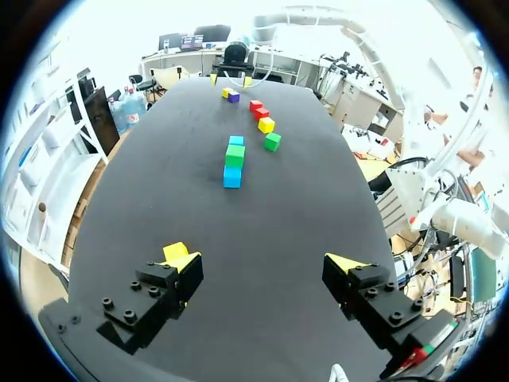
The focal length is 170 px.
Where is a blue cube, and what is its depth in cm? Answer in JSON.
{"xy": [232, 175], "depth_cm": 29.0}
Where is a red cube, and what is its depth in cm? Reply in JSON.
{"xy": [255, 103], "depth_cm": 46.5}
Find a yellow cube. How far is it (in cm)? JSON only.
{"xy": [266, 123], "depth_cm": 40.4}
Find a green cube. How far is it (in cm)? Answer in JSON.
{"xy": [235, 151], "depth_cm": 28.2}
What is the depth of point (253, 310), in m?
0.196
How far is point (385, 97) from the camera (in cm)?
184.3
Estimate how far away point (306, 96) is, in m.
0.664
